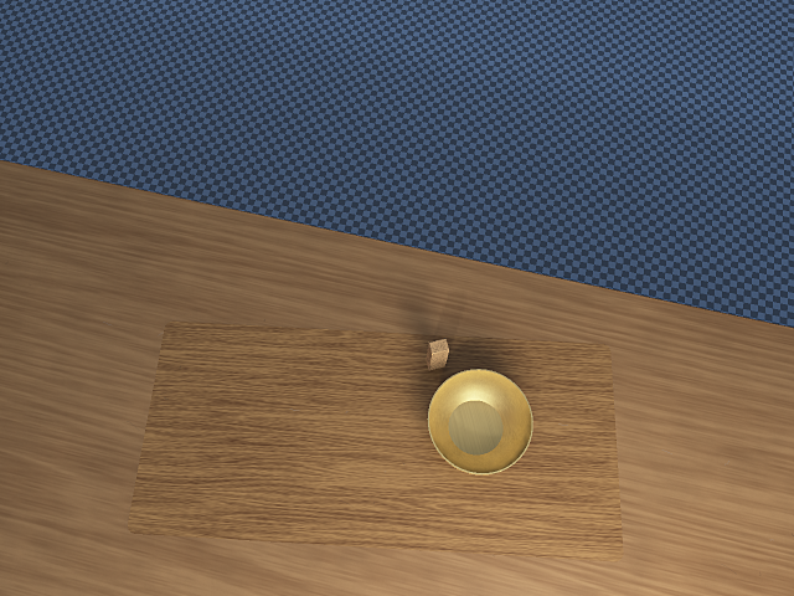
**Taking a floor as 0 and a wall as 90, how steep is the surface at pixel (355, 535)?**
~0 deg.

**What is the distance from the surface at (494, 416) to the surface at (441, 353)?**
~10.2 cm.

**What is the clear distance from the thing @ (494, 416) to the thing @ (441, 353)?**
~2.1 cm.

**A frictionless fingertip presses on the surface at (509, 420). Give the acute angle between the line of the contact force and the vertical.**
~41 deg.

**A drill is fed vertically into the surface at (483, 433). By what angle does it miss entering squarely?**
~0 deg.

